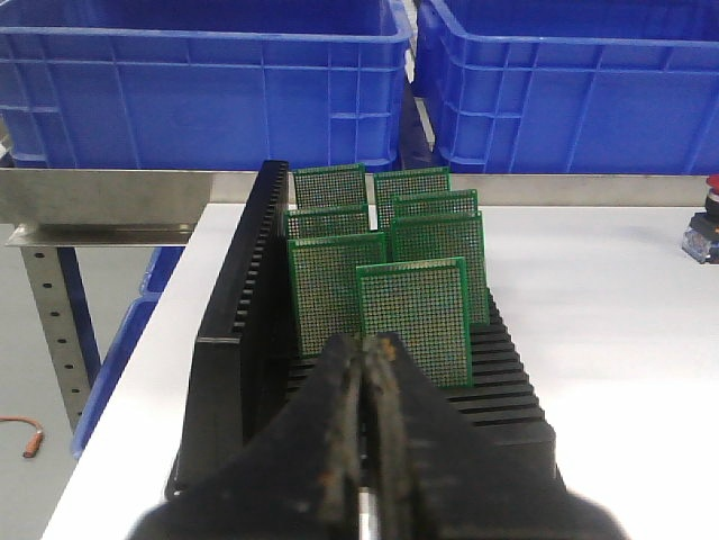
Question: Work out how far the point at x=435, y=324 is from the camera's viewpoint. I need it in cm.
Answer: 31.4

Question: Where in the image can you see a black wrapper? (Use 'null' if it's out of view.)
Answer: null

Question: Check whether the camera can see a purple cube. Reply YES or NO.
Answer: NO

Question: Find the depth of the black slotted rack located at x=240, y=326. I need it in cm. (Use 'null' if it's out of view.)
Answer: 26.2

